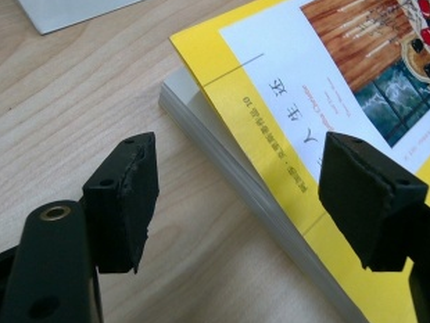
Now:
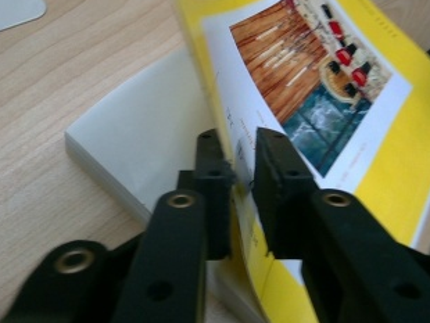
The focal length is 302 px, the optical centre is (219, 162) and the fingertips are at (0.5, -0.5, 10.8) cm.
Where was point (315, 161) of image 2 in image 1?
[384, 131]
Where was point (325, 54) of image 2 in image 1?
[409, 31]
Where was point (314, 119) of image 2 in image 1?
[388, 92]
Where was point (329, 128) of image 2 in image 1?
[402, 103]
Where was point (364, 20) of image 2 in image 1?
out of view
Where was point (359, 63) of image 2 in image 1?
out of view
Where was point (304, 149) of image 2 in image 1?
[374, 118]
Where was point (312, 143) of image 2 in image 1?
[384, 114]
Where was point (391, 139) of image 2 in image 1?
out of view
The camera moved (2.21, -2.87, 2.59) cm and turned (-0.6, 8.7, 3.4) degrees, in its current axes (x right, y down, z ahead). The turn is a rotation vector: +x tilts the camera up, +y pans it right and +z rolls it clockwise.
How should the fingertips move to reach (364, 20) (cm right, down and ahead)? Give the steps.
Match in image 1: out of view, so can't triangulate
Estimated depth ≈ 21.5 cm
Right of the camera = (x - centre x) · depth / focal length = (364 - 219) · 21.5 / 302 = 10.3 cm
Down from the camera = (y - centre y) · depth / focal length = (20 - 162) · 21.5 / 302 = -10.1 cm
Offset = (right, down, depth) - fingertips = (10.3, -10.1, 21.5) - (0.5, -0.5, 10.8) = (9.8, -9.6, 10.7) cm
Between the fingers? no
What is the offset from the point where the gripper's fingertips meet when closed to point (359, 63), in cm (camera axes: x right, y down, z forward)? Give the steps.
Match in image 1: out of view, so can't triangulate
Estimated depth ≈ 19.7 cm
Right of the camera = (x - centre x) · depth / focal length = (359 - 219) · 19.7 / 302 = 9.1 cm
Down from the camera = (y - centre y) · depth / focal length = (63 - 162) · 19.7 / 302 = -6.5 cm
Offset = (right, down, depth) - fingertips = (9.1, -6.5, 19.7) - (0.5, -0.5, 10.8) = (8.6, -6.0, 8.9) cm
Between the fingers? no
